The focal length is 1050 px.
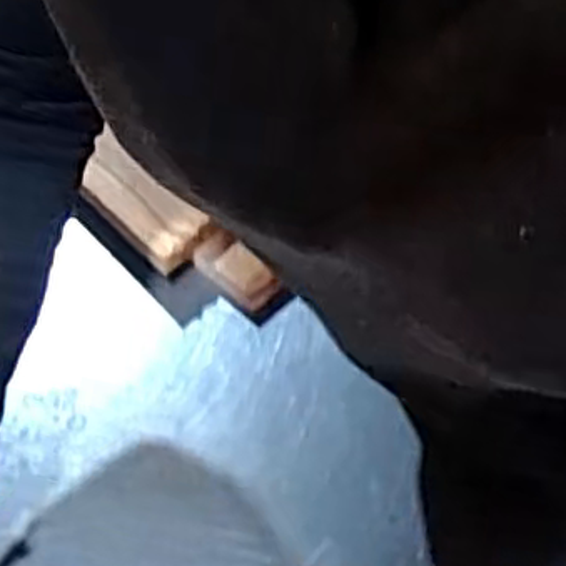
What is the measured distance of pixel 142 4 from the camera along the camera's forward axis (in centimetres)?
27.0

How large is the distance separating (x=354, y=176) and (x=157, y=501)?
0.312 meters

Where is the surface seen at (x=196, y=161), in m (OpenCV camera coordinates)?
(-0.023, -0.031, 0.272)

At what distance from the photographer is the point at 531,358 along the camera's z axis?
0.795 ft

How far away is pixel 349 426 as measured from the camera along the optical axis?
544mm

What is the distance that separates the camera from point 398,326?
278 mm

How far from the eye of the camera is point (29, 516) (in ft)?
1.678

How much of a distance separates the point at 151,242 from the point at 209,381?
0.084 m

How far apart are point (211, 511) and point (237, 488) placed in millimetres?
19

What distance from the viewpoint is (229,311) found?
585 mm

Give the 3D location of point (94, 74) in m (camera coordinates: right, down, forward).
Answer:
(-0.053, -0.058, 0.291)

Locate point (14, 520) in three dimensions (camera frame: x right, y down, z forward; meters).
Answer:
(-0.134, 0.119, 0.510)

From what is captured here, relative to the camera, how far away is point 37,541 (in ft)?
1.648

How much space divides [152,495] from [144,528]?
0.72 inches

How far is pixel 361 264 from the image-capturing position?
25.0 cm

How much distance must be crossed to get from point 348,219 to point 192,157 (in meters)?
0.049

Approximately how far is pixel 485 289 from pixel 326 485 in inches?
12.39

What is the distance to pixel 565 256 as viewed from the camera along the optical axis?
0.215 metres
